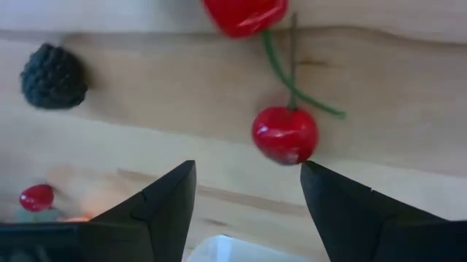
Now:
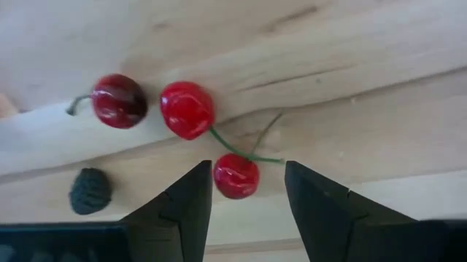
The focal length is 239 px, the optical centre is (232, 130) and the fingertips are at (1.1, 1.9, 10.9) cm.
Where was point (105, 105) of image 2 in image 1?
out of view
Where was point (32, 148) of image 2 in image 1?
out of view
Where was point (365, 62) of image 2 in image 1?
out of view
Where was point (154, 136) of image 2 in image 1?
[167, 22]
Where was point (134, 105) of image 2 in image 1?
out of view
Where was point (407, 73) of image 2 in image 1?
out of view
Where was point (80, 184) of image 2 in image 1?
[38, 65]
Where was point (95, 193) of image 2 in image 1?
[60, 85]
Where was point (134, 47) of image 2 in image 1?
out of view
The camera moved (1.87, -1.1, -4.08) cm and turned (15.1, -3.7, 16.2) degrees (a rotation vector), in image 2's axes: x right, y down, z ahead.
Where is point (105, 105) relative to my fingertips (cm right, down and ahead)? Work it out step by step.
In image 1: out of view, so can't triangulate
Depth by eye ≈ 10.2 cm
Right of the camera = (x - centre x) · depth / focal length = (105 - 232) · 10.2 / 239 = -5.4 cm
Down from the camera = (y - centre y) · depth / focal length = (105 - 130) · 10.2 / 239 = -1.1 cm
From the fingertips = (right, down, depth) - fingertips = (-5.4, -1.1, 10.2) - (1.1, 1.9, 10.9) = (-6.5, -3.0, -0.7) cm
Would closing now pinch that exact spot? no
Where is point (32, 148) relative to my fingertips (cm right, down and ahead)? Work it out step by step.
In image 1: out of view, so can't triangulate
Depth by eye ≈ 15.5 cm
Right of the camera ≈ -13.2 cm
Down from the camera ≈ 1.1 cm
From the fingertips = (right, down, depth) - fingertips = (-13.2, 1.1, 15.5) - (1.1, 1.9, 10.9) = (-14.3, -0.8, 4.6) cm
Would closing now pinch that exact spot? no
